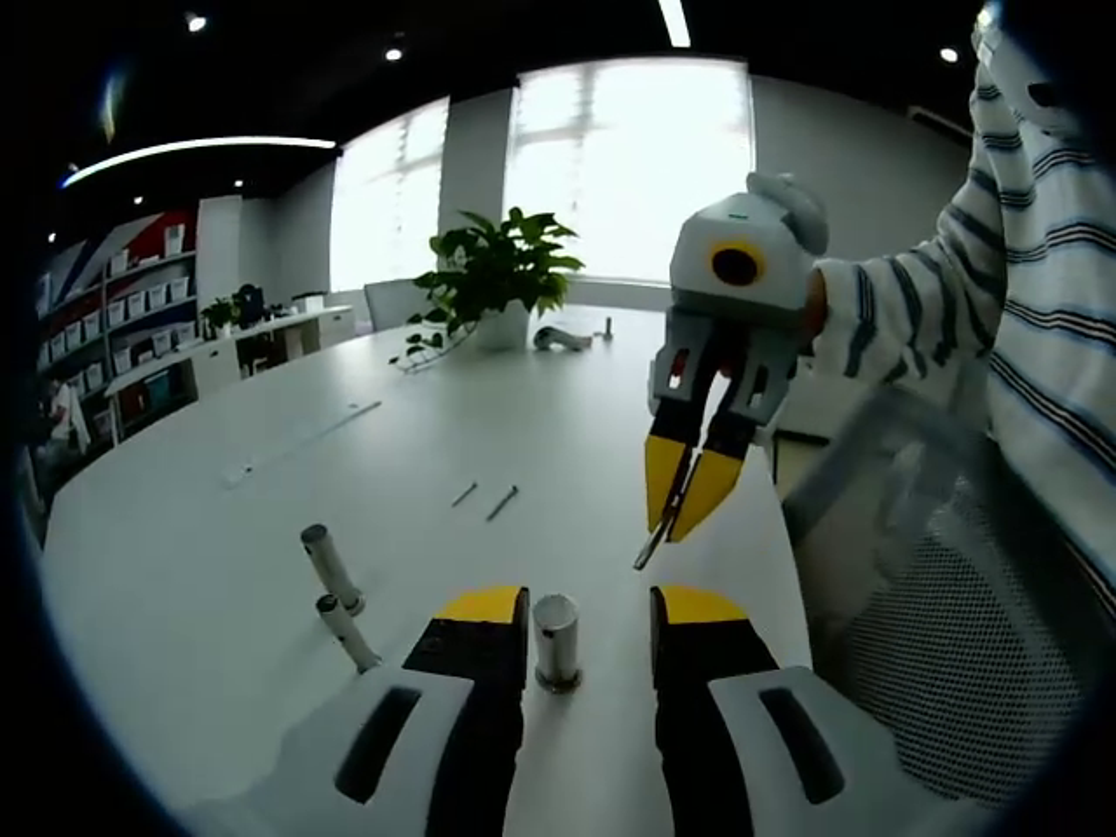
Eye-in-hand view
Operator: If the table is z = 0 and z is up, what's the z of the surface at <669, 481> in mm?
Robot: 104 mm
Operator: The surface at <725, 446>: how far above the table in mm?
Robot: 122 mm
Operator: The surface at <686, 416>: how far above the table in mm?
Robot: 128 mm
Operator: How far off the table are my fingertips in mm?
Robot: 95 mm
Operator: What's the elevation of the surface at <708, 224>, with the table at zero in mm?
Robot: 223 mm
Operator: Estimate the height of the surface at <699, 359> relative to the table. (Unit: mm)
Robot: 153 mm
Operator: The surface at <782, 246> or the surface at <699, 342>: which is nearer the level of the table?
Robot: the surface at <699, 342>
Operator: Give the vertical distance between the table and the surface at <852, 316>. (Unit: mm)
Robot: 192 mm
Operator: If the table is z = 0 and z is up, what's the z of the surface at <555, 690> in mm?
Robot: 0 mm
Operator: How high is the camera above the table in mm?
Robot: 195 mm
